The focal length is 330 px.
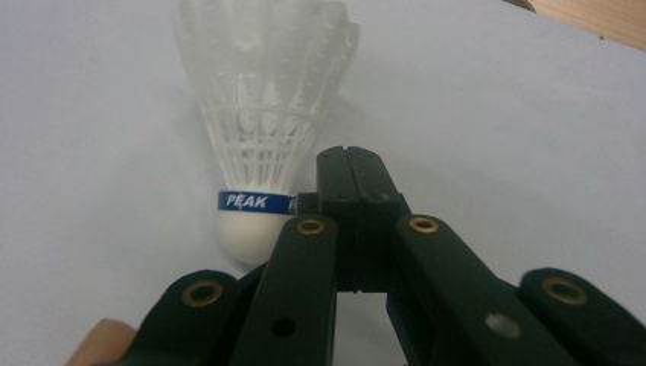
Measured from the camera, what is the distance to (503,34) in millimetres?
165

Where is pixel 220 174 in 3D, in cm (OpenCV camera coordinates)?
(-4.1, -0.3, 13.3)

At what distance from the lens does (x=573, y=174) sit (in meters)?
0.136

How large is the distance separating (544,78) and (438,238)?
132mm

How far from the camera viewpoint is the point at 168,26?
0.531ft

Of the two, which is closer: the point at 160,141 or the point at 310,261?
the point at 310,261

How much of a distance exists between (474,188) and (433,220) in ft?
0.216

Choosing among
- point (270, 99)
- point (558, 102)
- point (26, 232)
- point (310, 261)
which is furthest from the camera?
point (558, 102)

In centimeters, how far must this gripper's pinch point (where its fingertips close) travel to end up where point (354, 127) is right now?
4.3

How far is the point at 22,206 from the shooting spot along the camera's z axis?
0.415 feet

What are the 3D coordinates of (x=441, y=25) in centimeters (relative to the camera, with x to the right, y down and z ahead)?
(6.0, -8.0, 16.7)

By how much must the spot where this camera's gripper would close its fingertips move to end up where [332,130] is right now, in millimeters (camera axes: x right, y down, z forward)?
(-4, -29, 29)

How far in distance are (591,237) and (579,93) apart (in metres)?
0.069

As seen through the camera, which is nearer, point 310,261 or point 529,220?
point 310,261

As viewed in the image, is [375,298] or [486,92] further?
[486,92]

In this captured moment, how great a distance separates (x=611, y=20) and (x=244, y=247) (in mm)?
230

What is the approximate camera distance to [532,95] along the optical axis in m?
0.151

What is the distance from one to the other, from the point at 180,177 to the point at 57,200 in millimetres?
47

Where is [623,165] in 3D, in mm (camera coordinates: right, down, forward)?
(126, -7, 138)

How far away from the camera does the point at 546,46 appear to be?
163mm

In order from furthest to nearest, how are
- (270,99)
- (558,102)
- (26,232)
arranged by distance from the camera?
(558,102) > (26,232) > (270,99)

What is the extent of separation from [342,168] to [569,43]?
0.150 meters

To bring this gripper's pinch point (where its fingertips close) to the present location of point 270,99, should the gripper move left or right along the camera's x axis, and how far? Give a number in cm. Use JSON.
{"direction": "left", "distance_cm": 2.5}

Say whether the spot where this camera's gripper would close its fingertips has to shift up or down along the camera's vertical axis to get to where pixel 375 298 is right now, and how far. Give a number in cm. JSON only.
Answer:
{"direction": "down", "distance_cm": 3.4}

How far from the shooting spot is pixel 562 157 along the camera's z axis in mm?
139

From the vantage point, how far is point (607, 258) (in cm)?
12.3

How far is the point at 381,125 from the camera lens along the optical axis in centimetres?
14.3
